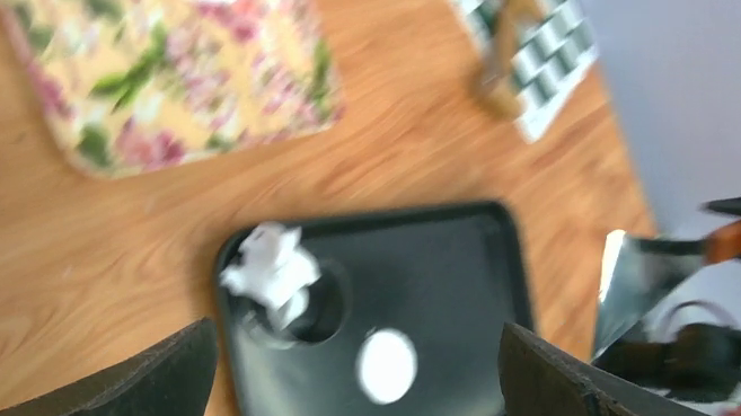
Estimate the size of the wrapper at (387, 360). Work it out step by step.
True size ~ 6.5 cm
Edges: (387, 328), (387, 404)
Apparent size = 404 - 328 = 76 px
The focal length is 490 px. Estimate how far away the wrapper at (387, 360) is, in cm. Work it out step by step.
Depth = focal length * true size / apparent size = 490 * 6.5 / 76 = 41.9 cm
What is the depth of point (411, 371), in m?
0.442
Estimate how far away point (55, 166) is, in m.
0.288
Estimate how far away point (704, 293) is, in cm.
83.7
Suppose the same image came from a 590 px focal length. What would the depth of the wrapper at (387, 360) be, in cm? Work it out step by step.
Depth = focal length * true size / apparent size = 590 * 6.5 / 76 = 50.5 cm
